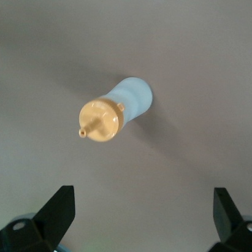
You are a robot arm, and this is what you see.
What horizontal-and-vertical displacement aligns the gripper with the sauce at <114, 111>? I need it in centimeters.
left: 4.5 cm; up: 3.8 cm
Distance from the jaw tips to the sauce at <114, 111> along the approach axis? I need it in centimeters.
about 13.2 cm
